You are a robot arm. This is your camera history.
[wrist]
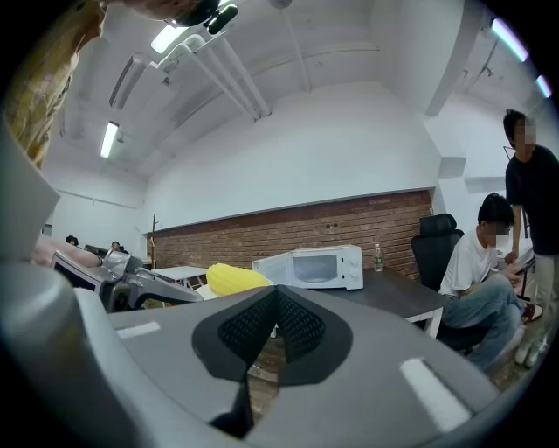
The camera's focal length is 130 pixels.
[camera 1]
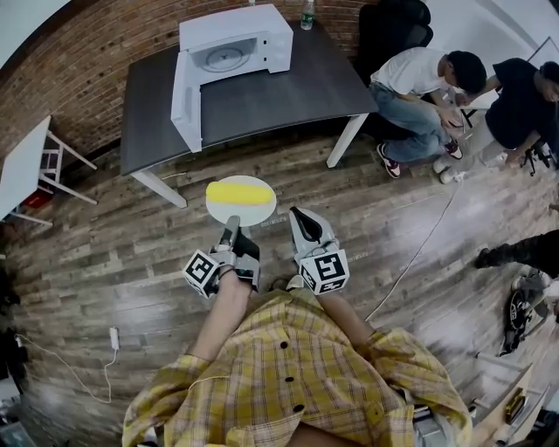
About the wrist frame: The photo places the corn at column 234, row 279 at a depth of 19 centimetres.
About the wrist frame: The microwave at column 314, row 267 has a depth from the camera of 80 centimetres.
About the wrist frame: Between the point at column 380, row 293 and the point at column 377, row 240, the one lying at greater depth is the point at column 377, row 240.
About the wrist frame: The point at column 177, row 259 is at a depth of 202 centimetres.
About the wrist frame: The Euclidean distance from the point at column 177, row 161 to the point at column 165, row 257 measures 203 centimetres.
